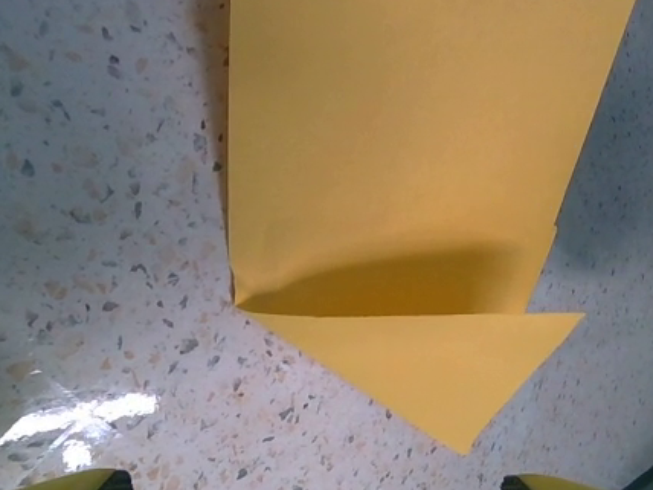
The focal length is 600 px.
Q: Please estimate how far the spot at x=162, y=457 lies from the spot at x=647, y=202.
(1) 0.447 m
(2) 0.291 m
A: 2
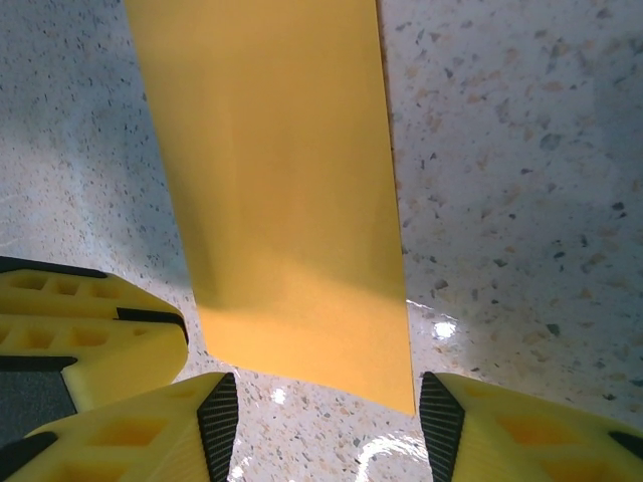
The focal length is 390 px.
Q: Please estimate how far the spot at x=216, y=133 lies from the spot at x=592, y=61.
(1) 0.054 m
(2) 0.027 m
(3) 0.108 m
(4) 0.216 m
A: 3
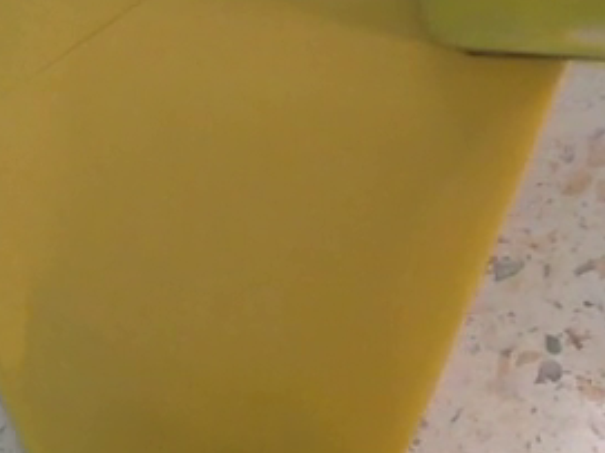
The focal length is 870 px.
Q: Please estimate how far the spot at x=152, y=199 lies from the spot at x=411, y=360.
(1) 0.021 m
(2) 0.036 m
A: 2
